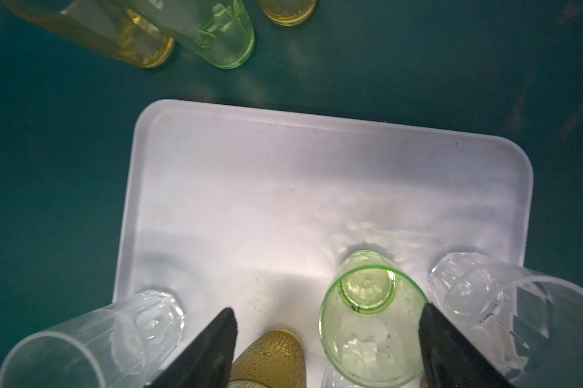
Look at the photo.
To line up with the tray located at (275, 195), the gripper must shift left.
